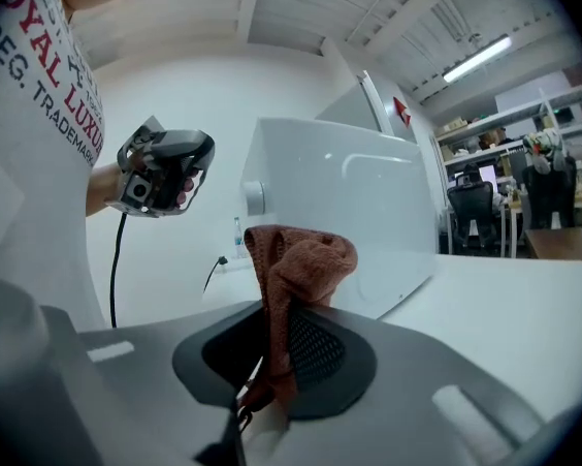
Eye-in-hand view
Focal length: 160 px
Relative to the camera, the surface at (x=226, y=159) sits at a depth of 0.897 m.
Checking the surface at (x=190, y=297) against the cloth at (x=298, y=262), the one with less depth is the cloth at (x=298, y=262).
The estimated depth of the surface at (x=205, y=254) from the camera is 0.855 m.
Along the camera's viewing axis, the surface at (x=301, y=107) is 1.078 m out.
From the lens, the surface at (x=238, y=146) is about 0.922 m away.
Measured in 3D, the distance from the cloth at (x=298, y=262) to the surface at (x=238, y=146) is 1.085 m.
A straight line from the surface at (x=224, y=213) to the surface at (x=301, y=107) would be 1.066 m long.
